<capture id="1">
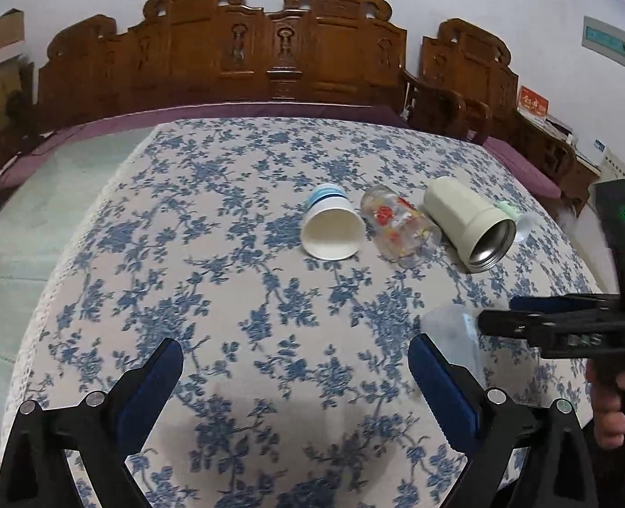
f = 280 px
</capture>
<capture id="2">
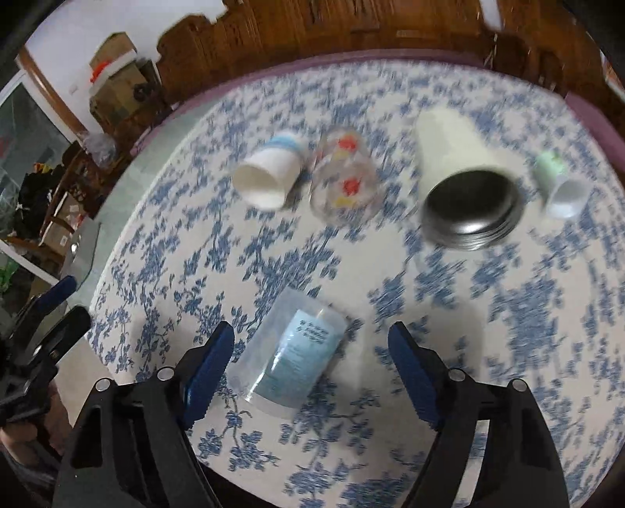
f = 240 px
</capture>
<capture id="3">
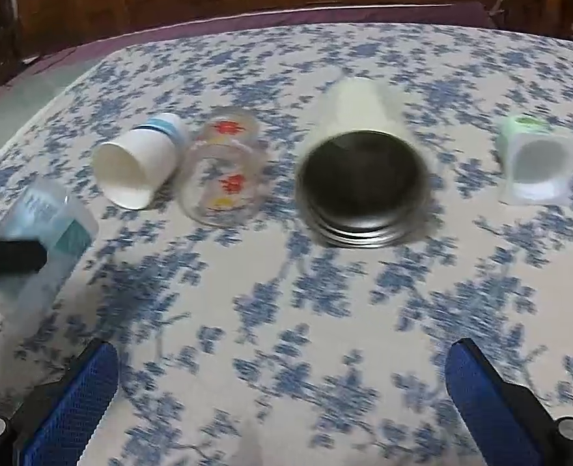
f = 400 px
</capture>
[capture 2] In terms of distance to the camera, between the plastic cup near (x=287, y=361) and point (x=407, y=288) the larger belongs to point (x=407, y=288).
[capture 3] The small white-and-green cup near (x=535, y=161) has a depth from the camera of 26.4 cm.
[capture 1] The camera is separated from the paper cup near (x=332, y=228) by 30.7 cm.
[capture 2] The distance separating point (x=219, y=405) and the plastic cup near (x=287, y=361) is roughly 11.3 cm.
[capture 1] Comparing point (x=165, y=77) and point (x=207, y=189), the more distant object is point (x=165, y=77).
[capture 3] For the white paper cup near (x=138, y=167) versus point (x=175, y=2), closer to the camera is the white paper cup near (x=138, y=167).
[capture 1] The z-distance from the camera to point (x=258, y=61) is 107.8 cm.
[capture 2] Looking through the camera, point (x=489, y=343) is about 14.5 cm away.
